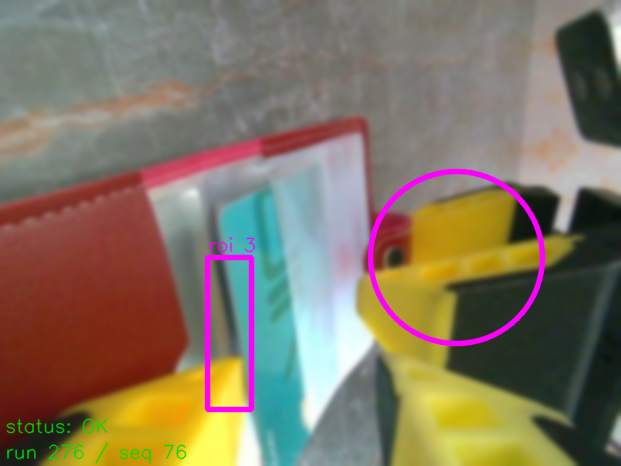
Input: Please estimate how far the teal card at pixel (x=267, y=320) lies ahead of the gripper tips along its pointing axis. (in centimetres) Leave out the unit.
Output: 1.5
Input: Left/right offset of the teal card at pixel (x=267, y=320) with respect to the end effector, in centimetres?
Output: 1.2 left
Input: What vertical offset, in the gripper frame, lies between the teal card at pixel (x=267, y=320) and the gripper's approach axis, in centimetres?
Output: 0.5 up
